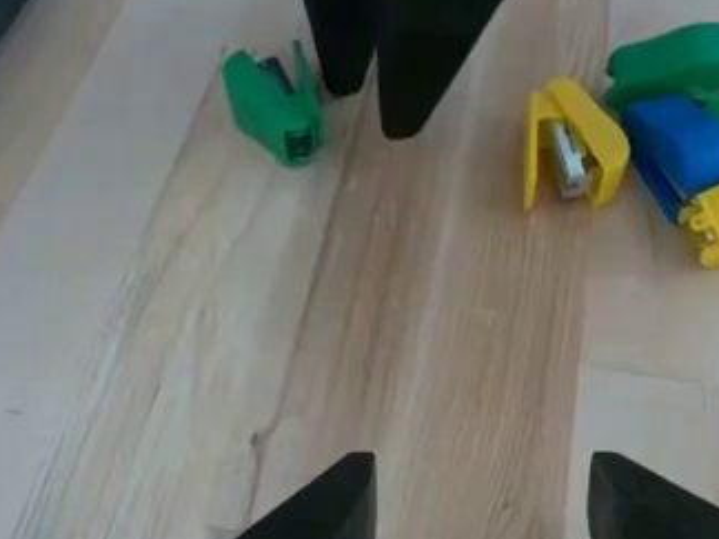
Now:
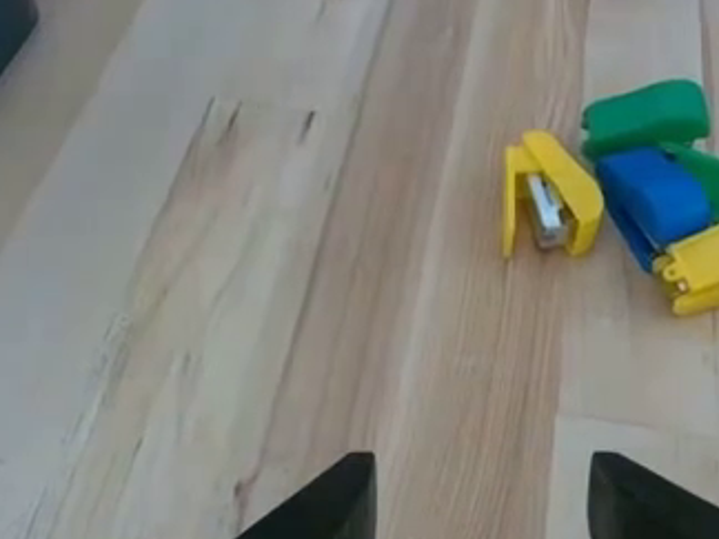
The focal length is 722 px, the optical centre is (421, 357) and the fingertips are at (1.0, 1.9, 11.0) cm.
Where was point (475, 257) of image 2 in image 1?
[496, 206]
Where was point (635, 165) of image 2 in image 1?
[663, 112]
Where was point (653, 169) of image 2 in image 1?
[681, 116]
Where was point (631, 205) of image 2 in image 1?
[657, 153]
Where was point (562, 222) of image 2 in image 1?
[586, 171]
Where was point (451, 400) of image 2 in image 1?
[471, 351]
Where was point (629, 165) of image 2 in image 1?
[656, 112]
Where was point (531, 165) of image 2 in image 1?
[555, 113]
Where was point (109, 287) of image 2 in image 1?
[124, 237]
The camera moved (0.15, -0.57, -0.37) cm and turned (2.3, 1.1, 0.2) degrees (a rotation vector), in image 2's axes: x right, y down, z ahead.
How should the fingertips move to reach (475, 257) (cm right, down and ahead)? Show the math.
Match in image 1: (496, 206)
Lens distortion: small
Without the rotation = (496, 206) rotated by (-2.3, -1.1, -0.2) degrees = (481, 236)
Disparity in y = 236 - 257 = -21 px
Pixels from centre = 236 - 357 = -121 px
Depth = (focal length × move down - pixels from centre × move ahead) / disparity = (722 × (-0.57) - (-121) × (-0.37)) / (-21) = (-411.54 - 44.77) / (-21) = -456.31 / (-21) = 21.7 cm
Right of the camera = (x - centre x) × depth / focal length = (475 - 421) × 21.7 / 722 = 1.6 cm
Down from the camera = (y - centre y) × depth / focal length = (257 - 357) × 21.7 / 722 = -3.0 cm
From the fingertips = (right, down, depth) - fingertips = (1.6, -3.0, 21.7) - (1.0, 1.9, 11.0) = (0.6, -4.9, 10.7) cm
Between the fingers? no
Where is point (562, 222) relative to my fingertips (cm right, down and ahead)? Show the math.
Match in image 1: (586, 171)
Lens distortion: small, but the parallax is too slight for a reliable depth
Depth by eye ≈ 21.6 cm
Right of the camera = (x - centre x) × depth / focal length = (562 - 421) × 21.6 / 722 = 4.2 cm
Down from the camera = (y - centre y) × depth / focal length = (222 - 357) × 21.6 / 722 = -4.0 cm
From the fingertips = (right, down, depth) - fingertips = (4.2, -4.0, 21.6) - (1.0, 1.9, 11.0) = (3.2, -5.9, 10.6) cm
Between the fingers? no
